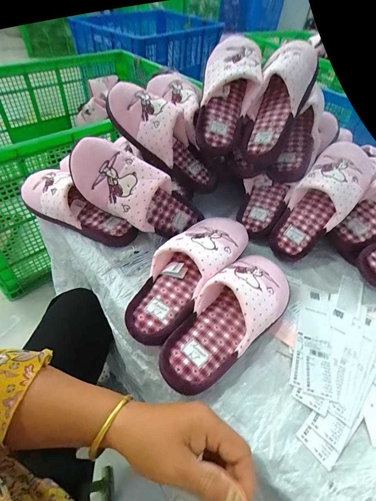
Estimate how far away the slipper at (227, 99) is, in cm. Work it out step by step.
Edge pixels: (248, 38), (202, 150)
True span across the view ≈ 23.0 cm
Apparent span = √((248 - 202)² + (150 - 38)²) = 121 px
Focal length ≈ 280 px
Distance from the camera = focal length × true span / apparent span = 280 × 23.0 / 121 = 53.2 cm
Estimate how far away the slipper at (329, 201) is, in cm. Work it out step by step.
Edge pixels: (368, 146), (280, 259)
True span across the view ≈ 27.0 cm
Apparent span = √((368 - 280)² + (259 - 146)²) = 143 px
Distance from the camera = focal length × true span / apparent span = 280 × 27.0 / 143 = 52.9 cm
